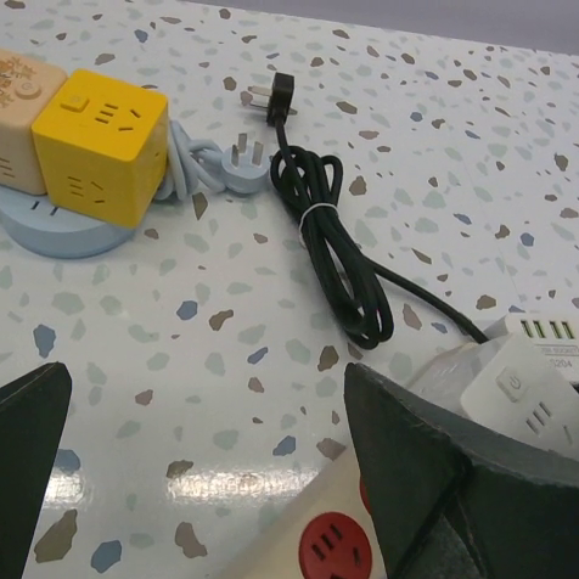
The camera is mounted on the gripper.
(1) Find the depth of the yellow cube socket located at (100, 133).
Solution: about 0.253 m
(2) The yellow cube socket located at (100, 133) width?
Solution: about 0.082 m
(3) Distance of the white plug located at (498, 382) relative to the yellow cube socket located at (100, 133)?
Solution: about 0.229 m
